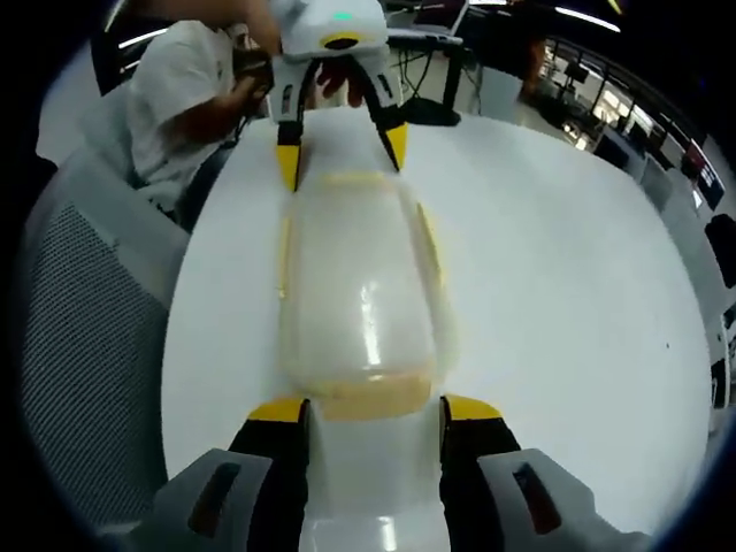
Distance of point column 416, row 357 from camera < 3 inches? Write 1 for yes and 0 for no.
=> 0
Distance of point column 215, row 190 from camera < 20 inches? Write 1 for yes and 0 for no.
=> 1
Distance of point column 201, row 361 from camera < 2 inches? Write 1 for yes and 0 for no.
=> 0
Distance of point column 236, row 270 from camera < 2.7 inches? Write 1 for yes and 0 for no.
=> 0
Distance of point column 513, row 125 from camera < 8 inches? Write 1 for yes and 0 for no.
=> 0
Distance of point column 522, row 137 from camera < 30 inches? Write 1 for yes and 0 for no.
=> 1
